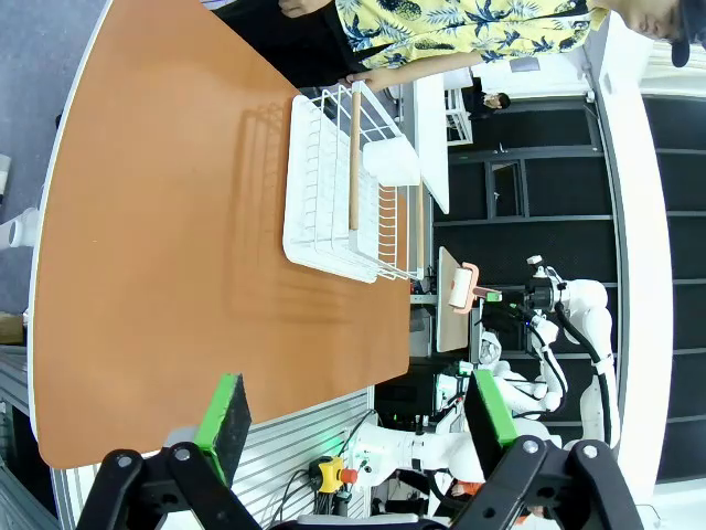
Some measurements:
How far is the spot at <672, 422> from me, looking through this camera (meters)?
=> Maybe 2.528 m.
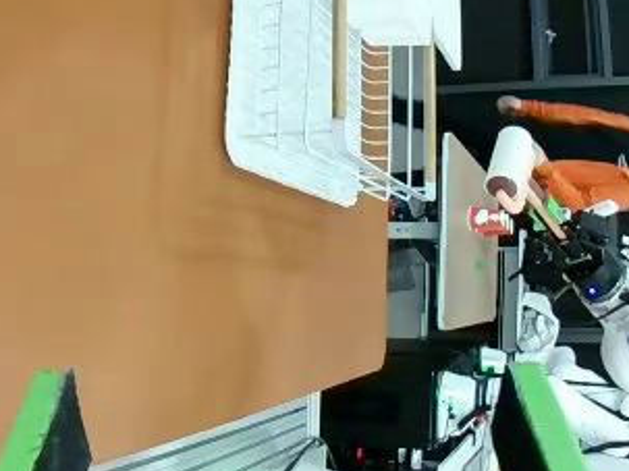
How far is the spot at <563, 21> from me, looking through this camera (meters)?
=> Maybe 3.477 m.
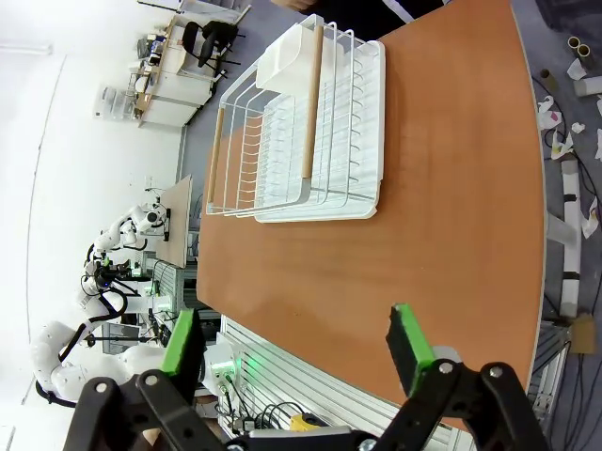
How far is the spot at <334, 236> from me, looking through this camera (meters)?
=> Maybe 0.611 m.
